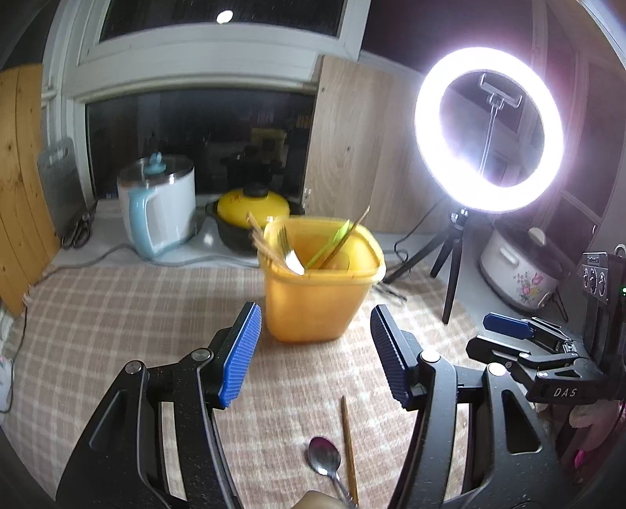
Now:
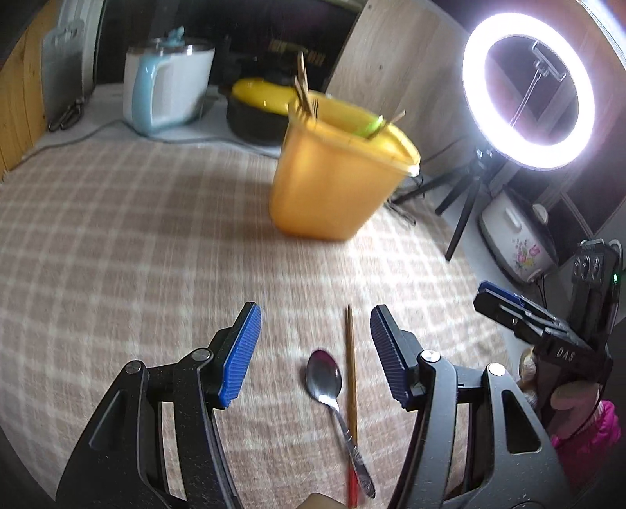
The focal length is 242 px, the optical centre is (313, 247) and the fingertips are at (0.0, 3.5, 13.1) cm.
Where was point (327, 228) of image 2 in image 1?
[319, 331]
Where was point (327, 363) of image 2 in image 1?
[326, 446]
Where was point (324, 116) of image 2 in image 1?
[295, 236]
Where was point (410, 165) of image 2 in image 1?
[372, 275]
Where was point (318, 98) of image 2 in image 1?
[285, 221]
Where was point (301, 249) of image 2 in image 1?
[297, 355]
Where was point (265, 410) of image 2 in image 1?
[278, 483]
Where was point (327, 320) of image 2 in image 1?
[325, 411]
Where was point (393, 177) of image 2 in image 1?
[360, 288]
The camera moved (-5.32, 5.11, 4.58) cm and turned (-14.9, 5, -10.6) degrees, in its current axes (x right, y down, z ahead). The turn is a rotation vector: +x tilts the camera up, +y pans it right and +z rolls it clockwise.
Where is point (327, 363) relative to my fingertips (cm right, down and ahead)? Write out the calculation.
Same point in image 1: (326, 446)
Lens distortion: too large to triangulate
Depth by eye ≈ 20.1 cm
Right of the camera ≈ 1.2 cm
Down from the camera ≈ 10.5 cm
Offset = (right, down, depth) - fingertips = (1.2, 10.5, 20.1) - (0.0, 3.5, 13.1) = (1.2, 7.0, 7.0) cm
Would closing now pinch that exact spot? no
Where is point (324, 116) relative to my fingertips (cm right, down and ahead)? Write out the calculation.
Same point in image 1: (295, 236)
Lens distortion: too large to triangulate
Depth by eye ≈ 25.8 cm
Right of the camera ≈ 1.2 cm
Down from the camera ≈ -15.6 cm
Offset = (right, down, depth) - fingertips = (1.2, -15.6, 25.8) - (0.0, 3.5, 13.1) = (1.2, -19.1, 12.7) cm
Would closing now pinch that exact spot? no
